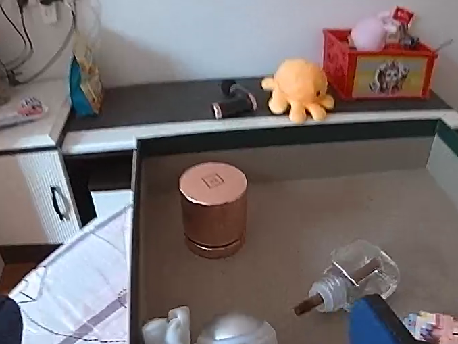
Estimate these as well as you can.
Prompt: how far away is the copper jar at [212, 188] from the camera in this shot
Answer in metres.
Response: 0.281 metres

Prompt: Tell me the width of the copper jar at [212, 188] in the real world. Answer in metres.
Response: 0.044 metres

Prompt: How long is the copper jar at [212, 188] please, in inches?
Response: 2.7 inches

